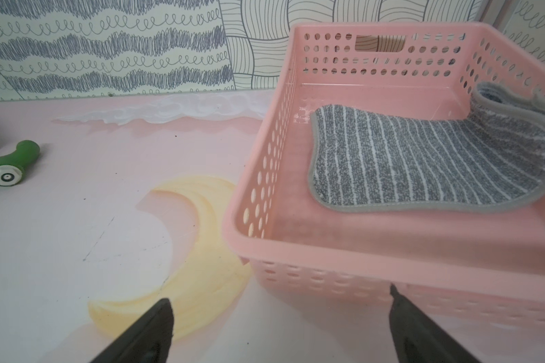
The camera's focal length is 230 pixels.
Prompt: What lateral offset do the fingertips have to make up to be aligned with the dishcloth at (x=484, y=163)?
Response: right: 197 millimetres

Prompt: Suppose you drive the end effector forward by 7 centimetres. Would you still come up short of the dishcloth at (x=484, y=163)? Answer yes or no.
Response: yes

